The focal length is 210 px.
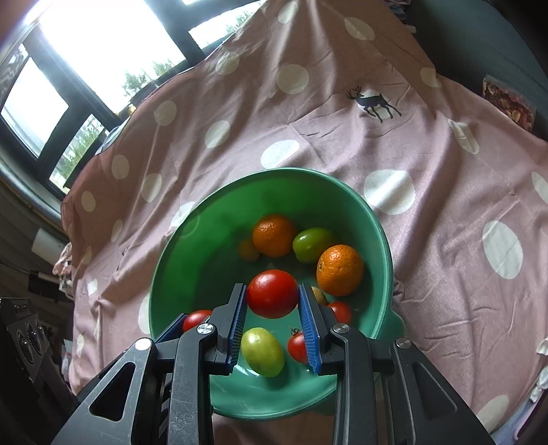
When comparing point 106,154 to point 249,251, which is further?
point 106,154

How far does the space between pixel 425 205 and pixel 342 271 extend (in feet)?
0.397

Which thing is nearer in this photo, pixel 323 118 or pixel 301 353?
pixel 301 353

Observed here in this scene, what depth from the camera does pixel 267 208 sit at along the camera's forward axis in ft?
0.747

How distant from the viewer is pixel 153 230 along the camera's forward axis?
0.376 m

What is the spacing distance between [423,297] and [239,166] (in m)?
0.330

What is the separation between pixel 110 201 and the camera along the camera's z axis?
49.1 cm

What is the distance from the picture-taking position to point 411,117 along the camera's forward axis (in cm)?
25.8

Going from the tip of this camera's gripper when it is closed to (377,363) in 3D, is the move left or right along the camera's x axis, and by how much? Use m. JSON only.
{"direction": "right", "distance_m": 0.040}

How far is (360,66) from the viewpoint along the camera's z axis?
0.280m

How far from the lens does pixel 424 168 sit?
209 mm

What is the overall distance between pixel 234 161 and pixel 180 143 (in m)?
0.177

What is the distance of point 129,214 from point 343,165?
1.709ft

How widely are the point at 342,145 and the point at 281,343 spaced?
27.1cm

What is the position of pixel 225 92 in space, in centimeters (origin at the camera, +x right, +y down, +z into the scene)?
(-10.9, -32.6, 39.7)

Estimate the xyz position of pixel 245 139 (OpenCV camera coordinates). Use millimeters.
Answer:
(-54, -188, 385)

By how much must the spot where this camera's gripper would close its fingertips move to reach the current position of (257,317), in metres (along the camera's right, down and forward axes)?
(-0.017, 0.048, 0.075)

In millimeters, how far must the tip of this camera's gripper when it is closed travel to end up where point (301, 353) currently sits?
56

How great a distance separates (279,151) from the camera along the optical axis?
1.069 ft

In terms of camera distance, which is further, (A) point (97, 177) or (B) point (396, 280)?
(A) point (97, 177)

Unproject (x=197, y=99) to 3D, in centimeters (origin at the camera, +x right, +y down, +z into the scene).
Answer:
(-18.5, -32.9, 41.4)

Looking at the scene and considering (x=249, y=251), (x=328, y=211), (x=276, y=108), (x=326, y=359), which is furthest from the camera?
(x=276, y=108)

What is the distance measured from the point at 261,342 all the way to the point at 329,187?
0.137 metres

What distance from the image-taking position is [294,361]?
0.531ft

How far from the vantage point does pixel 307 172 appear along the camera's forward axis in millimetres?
170

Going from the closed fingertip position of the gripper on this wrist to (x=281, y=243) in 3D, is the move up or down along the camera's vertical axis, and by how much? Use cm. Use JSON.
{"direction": "up", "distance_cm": 2.8}

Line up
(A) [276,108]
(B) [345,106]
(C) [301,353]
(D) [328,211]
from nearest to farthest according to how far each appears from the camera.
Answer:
(C) [301,353]
(D) [328,211]
(B) [345,106]
(A) [276,108]
